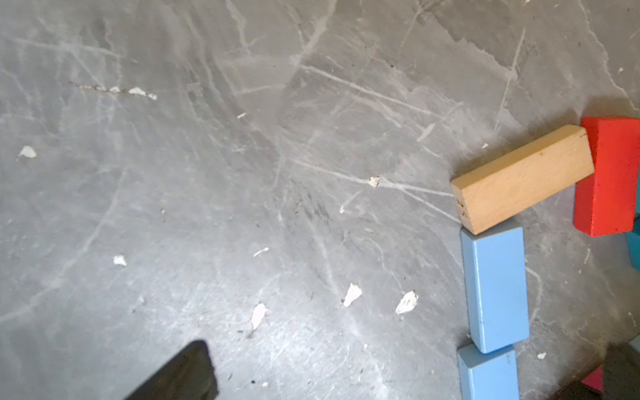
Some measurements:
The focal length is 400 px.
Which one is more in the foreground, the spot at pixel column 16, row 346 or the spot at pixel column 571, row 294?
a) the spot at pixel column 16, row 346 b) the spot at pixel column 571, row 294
a)
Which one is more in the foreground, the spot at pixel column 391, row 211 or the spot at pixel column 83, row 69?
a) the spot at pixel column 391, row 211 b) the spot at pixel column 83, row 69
b)
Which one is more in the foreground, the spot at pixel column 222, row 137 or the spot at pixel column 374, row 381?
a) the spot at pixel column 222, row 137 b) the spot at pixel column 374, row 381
a)
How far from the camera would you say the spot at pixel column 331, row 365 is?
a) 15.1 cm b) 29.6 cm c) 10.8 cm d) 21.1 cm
d)
